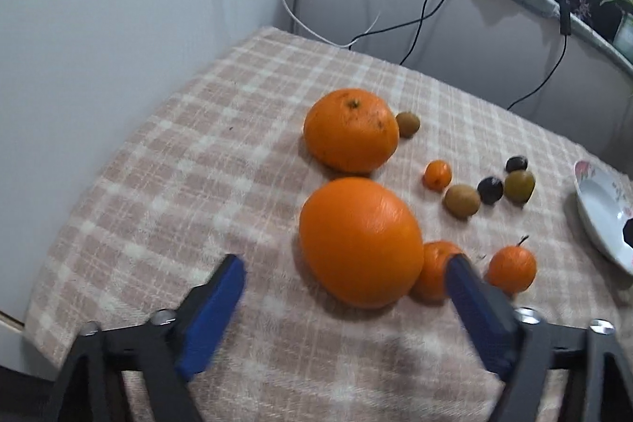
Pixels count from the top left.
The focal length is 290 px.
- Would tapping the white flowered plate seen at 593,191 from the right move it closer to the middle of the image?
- Yes.
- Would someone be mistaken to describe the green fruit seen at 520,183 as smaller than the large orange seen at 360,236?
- No.
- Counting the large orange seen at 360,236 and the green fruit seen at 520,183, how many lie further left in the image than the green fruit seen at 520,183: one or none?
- One.
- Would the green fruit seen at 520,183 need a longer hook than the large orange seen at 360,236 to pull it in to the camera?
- Yes.
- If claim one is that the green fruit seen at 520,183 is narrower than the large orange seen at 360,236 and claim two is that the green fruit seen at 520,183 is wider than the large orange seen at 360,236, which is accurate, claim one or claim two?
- Claim one.
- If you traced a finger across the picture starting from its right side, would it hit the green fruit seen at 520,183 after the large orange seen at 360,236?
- No.
